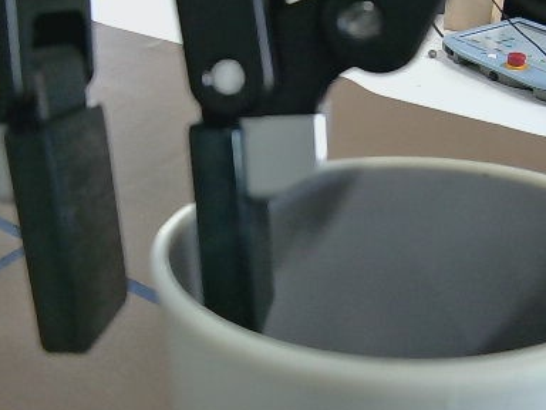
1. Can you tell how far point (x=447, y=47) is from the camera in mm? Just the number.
1131
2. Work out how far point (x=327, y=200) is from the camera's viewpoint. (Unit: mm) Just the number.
151
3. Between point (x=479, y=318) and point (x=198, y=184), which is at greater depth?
point (x=479, y=318)
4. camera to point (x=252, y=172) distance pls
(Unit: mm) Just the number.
109
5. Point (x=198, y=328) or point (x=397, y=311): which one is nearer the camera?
point (x=198, y=328)
